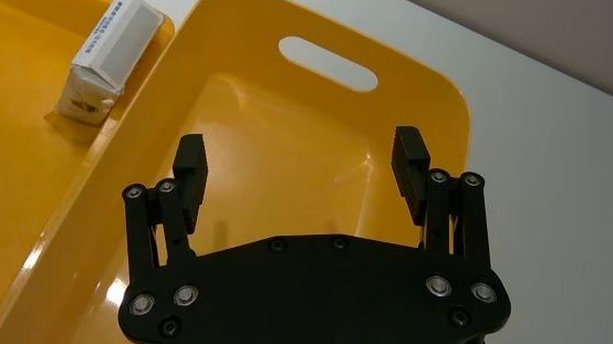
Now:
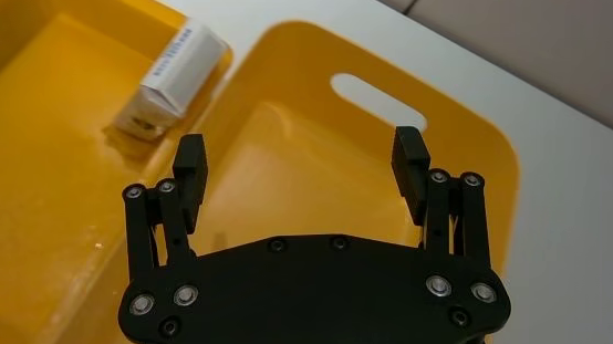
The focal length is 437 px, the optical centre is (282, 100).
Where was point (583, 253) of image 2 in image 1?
[539, 193]
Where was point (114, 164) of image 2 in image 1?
[61, 152]
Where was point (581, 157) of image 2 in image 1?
[533, 102]
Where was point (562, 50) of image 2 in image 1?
out of view
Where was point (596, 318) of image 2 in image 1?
[553, 251]
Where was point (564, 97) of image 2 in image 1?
[514, 45]
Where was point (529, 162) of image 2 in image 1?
[484, 110]
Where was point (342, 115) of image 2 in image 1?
[294, 80]
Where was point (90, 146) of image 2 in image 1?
[33, 136]
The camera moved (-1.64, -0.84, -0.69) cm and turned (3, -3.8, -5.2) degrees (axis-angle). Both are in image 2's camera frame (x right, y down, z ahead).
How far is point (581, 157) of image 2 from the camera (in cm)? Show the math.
Same point in image 1: (533, 102)
Lens distortion: small
With the camera's turn undone = (533, 102) rotated by (-3, 3.8, 5.2) degrees = (572, 151)
Disparity in x = 572 - 581 = -9 px, too small to triangulate
Depth ≈ 45.9 cm
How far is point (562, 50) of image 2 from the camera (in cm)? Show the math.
Same point in image 1: out of view, so can't triangulate
Depth ≈ 46.1 cm
